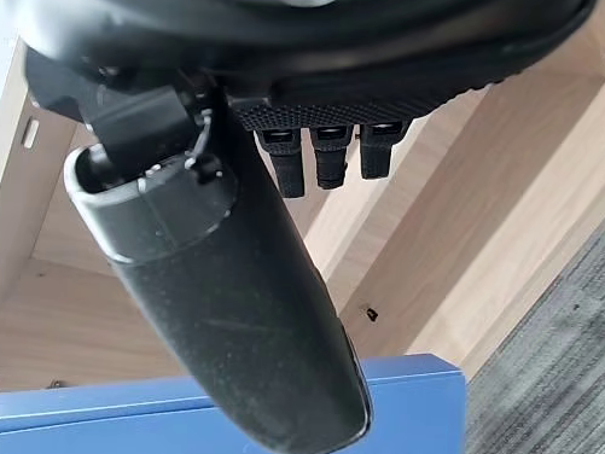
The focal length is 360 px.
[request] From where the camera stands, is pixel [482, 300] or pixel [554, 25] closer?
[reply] pixel [554, 25]
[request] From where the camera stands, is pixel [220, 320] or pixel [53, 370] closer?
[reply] pixel [220, 320]
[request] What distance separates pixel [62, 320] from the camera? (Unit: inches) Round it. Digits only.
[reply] 21
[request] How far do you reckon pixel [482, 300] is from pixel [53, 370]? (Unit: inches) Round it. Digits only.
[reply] 24
